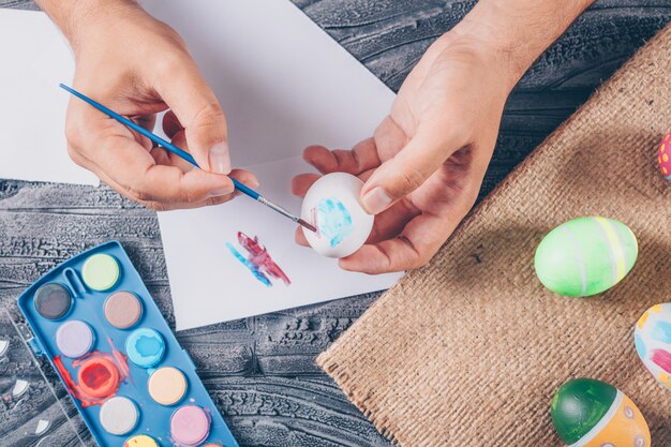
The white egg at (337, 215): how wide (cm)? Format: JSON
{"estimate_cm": 4.7}
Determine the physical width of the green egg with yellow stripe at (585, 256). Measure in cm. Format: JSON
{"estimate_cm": 4.4}
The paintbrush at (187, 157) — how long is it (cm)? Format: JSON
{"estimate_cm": 16.2}
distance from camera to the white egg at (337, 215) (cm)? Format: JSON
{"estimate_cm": 49.6}
